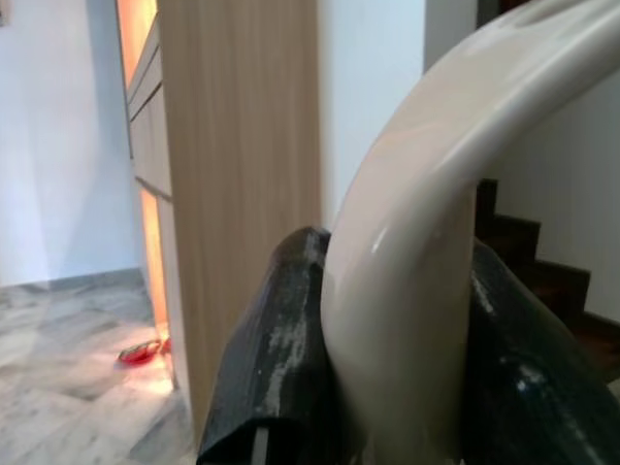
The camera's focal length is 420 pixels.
[request] What is the depth value of the point at (312,27)? (Unit: millimetres) Just the number.
[reply] 1131
[request] The point at (193,33) to the point at (537,80), how far? (Unit: millimetres) Just the number.
[reply] 1079
[request] Give me the depth of the point at (193,33). (Unit: millimetres) Just the number.
[reply] 995
[request] How far back from the lens is the point at (364,15)? (Unit: millimetres) Just the number.
[reply] 967
